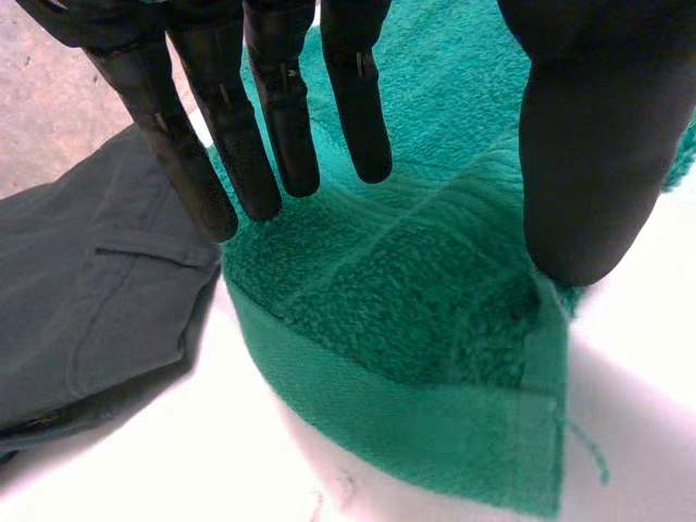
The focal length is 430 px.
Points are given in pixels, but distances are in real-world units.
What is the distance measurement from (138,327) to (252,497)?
8.5 cm

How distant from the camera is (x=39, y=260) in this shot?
0.690 feet

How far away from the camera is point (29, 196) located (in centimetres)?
28.0

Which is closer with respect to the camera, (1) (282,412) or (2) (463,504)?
(2) (463,504)

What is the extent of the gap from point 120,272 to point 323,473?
134mm

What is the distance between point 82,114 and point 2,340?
450 millimetres

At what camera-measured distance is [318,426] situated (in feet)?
0.397

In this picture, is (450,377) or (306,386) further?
(306,386)

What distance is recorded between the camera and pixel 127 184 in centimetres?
22.8

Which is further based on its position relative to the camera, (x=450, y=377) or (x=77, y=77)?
(x=77, y=77)

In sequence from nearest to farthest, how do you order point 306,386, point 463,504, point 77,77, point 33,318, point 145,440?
point 463,504 < point 306,386 < point 145,440 < point 33,318 < point 77,77

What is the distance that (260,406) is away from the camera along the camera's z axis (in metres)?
0.136

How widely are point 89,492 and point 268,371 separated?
0.260ft

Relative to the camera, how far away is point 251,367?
5.90 inches

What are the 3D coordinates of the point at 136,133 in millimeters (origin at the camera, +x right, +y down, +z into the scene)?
(-127, -79, 254)

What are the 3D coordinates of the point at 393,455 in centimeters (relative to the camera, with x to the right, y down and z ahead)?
(1.1, 4.7, 10.5)

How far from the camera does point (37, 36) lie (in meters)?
0.480

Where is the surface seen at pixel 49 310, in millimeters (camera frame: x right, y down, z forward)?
(-128, 20, 181)

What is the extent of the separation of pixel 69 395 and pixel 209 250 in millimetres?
84

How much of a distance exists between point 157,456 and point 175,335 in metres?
0.042

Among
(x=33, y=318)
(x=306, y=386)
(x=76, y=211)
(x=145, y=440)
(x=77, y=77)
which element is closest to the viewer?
(x=306, y=386)

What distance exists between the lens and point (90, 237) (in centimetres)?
20.8

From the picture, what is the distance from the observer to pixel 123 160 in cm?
24.2
